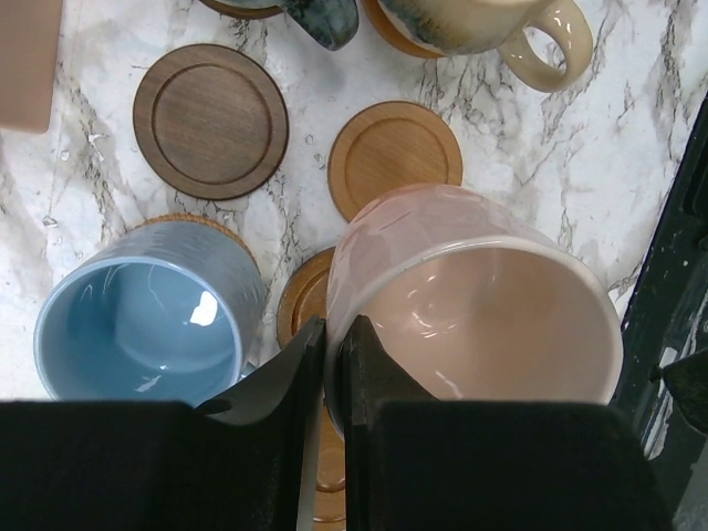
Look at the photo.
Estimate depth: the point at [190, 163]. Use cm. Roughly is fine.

26 cm

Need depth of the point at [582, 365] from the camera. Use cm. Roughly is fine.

14 cm

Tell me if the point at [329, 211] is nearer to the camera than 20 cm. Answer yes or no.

no

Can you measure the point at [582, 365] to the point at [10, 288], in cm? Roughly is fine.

31 cm

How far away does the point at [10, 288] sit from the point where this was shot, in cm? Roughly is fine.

27 cm

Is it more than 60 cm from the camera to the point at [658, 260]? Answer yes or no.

no

